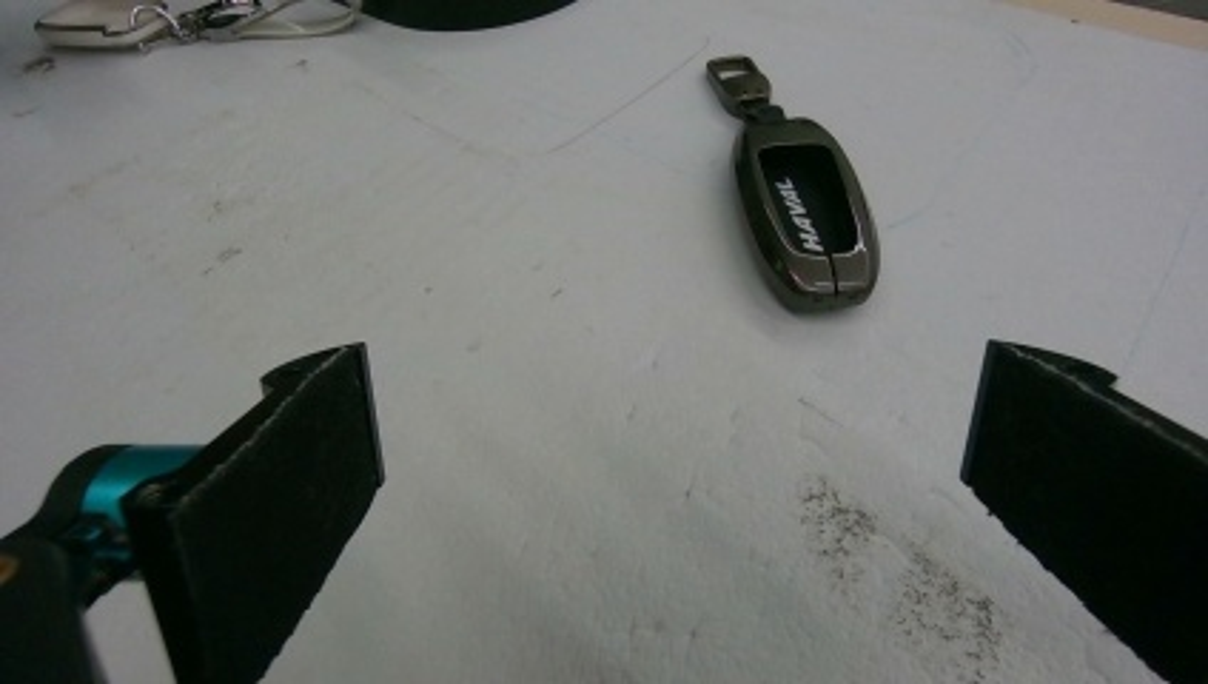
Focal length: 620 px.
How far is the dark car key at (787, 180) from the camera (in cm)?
19.9
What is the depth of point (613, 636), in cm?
13.7
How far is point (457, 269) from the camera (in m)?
0.214
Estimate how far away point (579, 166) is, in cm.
24.6
